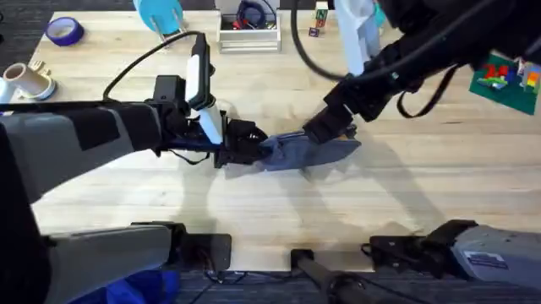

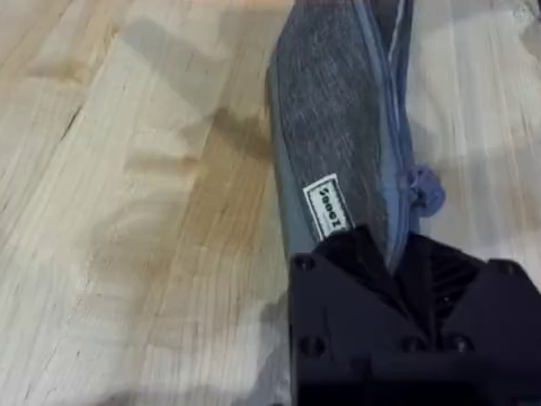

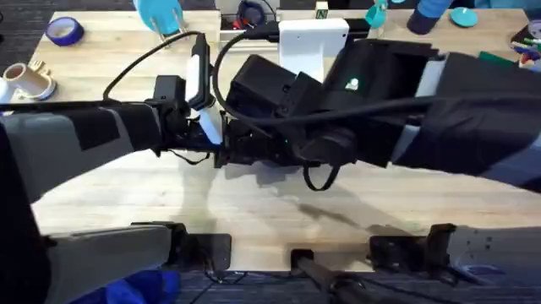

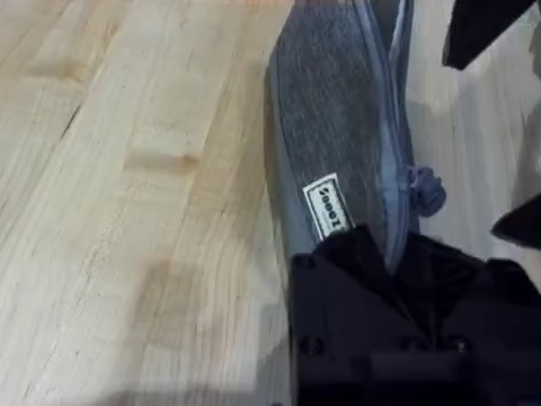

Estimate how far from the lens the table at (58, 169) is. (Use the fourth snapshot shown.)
261 mm.

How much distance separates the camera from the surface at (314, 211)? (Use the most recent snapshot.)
220 mm.

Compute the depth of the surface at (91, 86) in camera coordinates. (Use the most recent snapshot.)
297 mm.

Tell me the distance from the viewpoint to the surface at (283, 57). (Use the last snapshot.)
283 mm.

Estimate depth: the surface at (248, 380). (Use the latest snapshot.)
212 mm.

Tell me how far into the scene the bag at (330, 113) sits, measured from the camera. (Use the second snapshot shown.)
223 mm.

